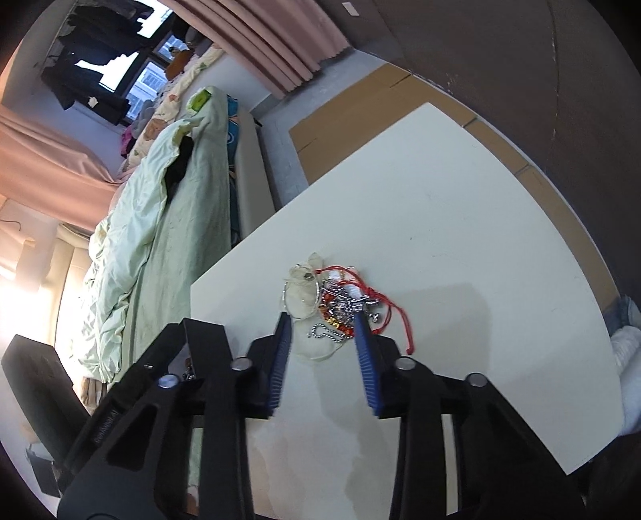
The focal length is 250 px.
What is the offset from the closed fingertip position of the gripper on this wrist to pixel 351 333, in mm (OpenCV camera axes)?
(24, 27, 67)

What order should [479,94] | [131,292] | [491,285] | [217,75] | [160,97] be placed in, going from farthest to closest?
[160,97]
[217,75]
[131,292]
[479,94]
[491,285]

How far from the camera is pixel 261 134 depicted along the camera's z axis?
1.439 m

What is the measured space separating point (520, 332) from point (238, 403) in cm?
17.0

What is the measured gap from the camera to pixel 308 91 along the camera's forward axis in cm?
130.3

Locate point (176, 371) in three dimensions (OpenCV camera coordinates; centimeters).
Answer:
(-20.7, 16.5, 28.0)

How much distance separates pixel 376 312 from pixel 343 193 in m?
0.130

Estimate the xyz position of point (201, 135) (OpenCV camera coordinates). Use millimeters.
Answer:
(-440, -445, 753)

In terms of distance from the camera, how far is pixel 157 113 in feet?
4.032

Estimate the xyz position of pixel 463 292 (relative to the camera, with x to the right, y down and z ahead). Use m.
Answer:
(0.103, 0.026, 0.155)

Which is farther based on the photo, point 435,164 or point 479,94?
point 479,94

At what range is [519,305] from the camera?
0.126m

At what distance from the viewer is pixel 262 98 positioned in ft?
4.651

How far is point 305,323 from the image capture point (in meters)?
0.230

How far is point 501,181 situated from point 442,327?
12.7 centimetres

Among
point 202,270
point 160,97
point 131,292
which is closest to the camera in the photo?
point 202,270

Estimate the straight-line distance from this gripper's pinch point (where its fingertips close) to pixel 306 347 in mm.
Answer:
104

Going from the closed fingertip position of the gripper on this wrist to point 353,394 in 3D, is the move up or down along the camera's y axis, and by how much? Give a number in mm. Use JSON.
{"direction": "down", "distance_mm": 77}

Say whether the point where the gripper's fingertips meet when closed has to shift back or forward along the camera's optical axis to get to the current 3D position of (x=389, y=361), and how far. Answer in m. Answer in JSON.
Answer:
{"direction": "back", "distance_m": 0.048}

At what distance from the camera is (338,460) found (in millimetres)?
160

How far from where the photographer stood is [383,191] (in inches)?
8.80

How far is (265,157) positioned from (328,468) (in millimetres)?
1371

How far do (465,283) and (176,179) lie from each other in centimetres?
82.1

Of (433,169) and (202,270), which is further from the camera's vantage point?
(202,270)

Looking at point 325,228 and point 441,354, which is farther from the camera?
point 325,228

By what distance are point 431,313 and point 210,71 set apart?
1.747 m

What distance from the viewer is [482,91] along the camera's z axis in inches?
19.85
